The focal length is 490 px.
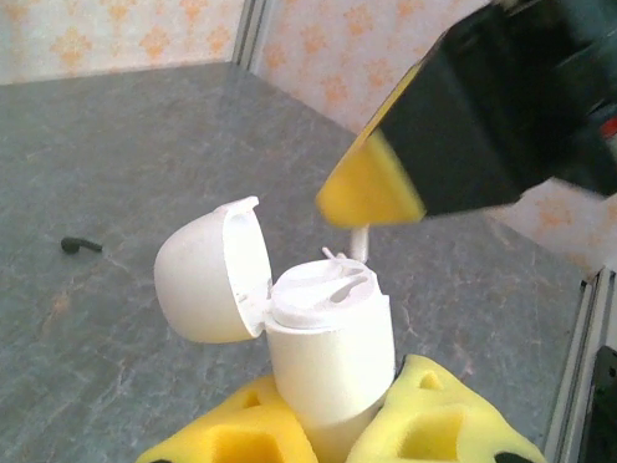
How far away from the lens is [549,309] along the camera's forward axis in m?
0.583

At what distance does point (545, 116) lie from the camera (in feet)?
0.498

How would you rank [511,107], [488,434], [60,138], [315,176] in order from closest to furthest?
[488,434] < [511,107] < [60,138] < [315,176]

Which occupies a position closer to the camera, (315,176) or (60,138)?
(60,138)

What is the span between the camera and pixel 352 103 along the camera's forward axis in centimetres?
86.3

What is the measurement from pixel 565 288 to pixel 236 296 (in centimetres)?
66.6

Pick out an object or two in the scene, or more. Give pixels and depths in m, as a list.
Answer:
- white charging case (330, 340): 0.071 m

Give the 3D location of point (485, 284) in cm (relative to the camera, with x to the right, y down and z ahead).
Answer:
(21.5, 6.4, 58.5)

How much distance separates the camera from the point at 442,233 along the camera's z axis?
0.650 meters

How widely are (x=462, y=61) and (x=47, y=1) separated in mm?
633

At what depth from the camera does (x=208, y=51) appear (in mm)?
879

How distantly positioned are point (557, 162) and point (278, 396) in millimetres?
127

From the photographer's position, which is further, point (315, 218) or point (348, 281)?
point (315, 218)

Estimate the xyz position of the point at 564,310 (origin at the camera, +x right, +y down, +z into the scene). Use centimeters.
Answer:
(31.7, 9.8, 59.3)

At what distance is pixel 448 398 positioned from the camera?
0.074 m

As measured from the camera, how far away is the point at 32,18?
1.991 ft

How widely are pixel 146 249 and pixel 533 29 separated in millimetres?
392

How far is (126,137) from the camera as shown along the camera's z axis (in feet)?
1.961
